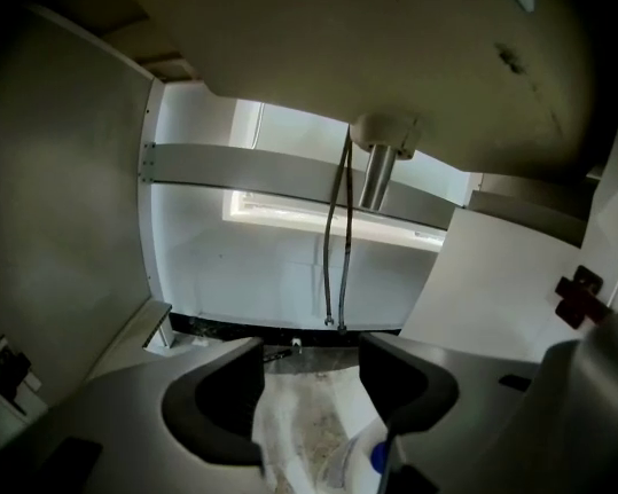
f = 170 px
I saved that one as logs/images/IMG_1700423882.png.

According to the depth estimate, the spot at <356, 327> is 56.6 cm from the camera.
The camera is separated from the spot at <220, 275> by 44.1 cm.
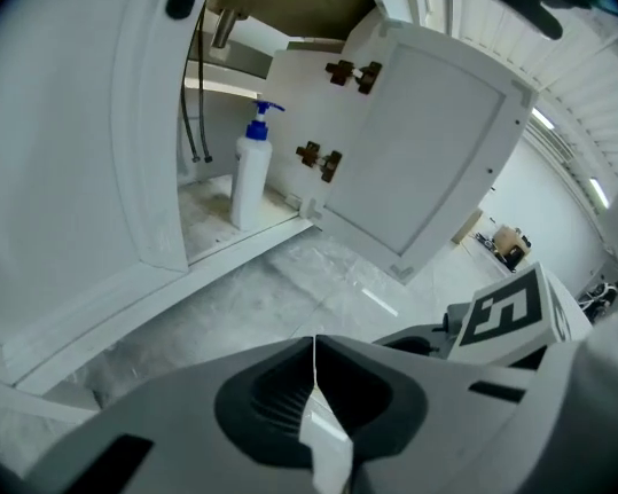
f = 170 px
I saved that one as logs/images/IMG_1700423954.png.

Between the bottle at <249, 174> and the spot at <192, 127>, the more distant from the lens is the spot at <192, 127>.
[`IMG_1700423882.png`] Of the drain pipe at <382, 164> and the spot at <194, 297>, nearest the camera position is the drain pipe at <382, 164>.
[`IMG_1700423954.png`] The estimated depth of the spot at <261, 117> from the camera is 20.6 cm.
